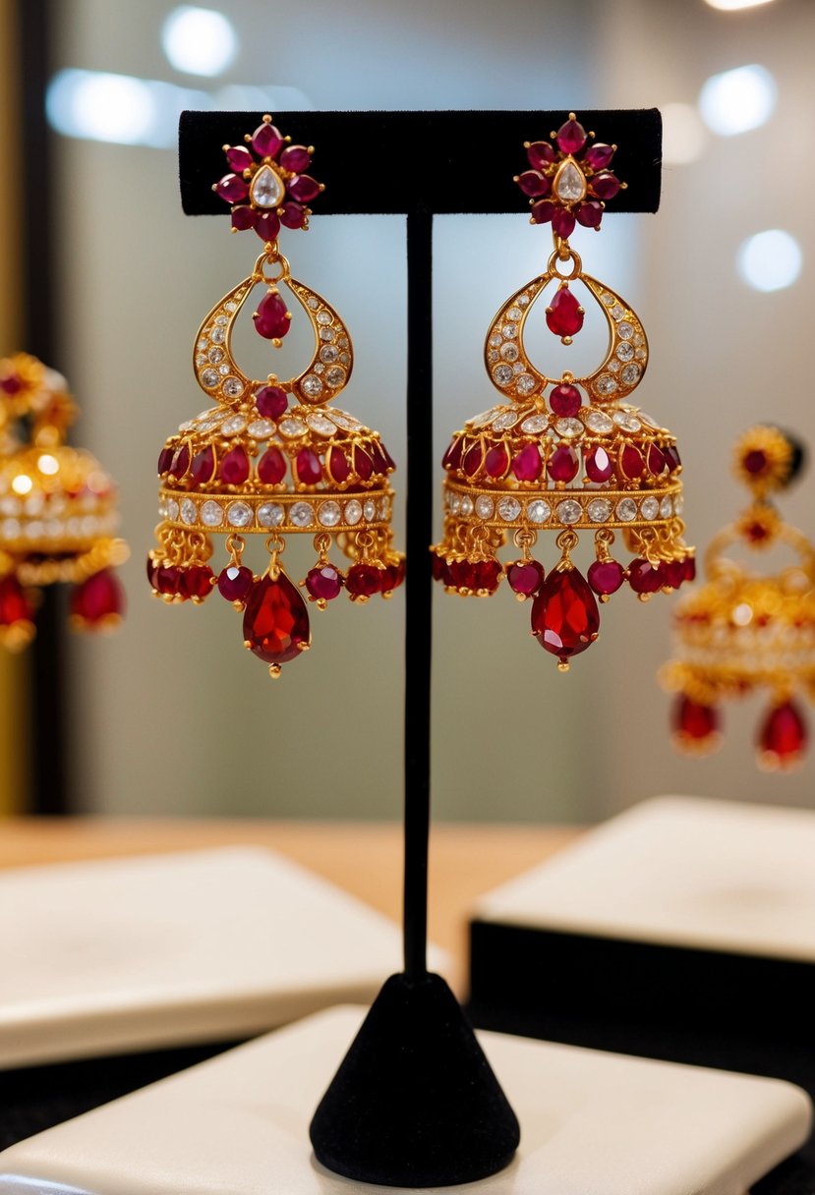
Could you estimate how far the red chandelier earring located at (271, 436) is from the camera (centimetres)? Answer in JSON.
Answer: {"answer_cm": 32.0}
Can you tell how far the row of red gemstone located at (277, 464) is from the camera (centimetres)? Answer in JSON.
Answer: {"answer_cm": 31.8}
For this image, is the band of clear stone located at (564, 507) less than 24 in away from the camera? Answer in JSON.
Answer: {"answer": true}
